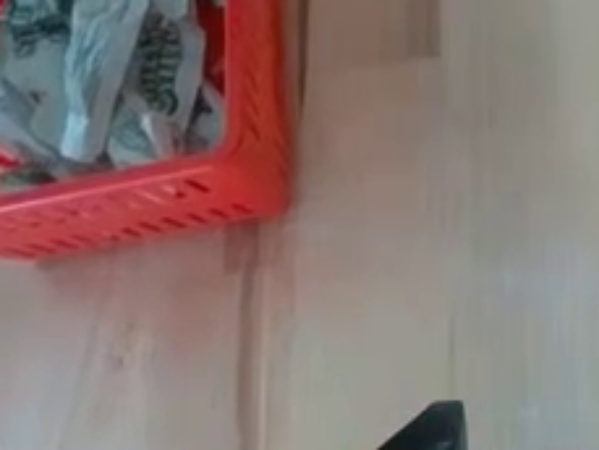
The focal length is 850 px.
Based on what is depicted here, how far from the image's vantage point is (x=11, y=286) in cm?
28.7

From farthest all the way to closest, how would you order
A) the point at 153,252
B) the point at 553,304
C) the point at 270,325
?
the point at 153,252 → the point at 270,325 → the point at 553,304

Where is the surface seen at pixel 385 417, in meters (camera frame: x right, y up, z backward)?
(0.023, -0.051, -0.223)

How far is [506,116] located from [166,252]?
0.109 metres

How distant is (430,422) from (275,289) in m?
0.154

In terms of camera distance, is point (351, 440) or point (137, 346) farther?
point (137, 346)

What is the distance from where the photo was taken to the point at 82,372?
0.265 m

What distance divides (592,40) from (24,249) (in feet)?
0.574

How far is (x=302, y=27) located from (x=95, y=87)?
68 millimetres

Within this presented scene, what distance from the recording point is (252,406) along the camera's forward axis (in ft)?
0.785

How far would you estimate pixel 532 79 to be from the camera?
0.243 m

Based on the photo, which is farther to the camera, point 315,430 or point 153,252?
point 153,252

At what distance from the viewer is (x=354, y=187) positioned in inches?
9.96

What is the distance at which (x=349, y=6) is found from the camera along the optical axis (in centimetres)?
27.9

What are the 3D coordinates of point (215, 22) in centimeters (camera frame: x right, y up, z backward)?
(-2.5, 6.5, -29.3)

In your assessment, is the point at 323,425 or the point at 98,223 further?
the point at 98,223

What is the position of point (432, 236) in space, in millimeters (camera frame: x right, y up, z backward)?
(37, -3, -237)

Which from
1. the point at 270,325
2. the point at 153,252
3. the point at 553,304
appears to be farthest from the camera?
the point at 153,252

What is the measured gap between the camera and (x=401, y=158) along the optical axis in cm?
25.0

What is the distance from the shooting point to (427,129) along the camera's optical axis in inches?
9.86

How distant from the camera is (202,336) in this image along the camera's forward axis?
0.833ft

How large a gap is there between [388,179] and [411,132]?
16 millimetres

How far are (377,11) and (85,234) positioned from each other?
11.0cm
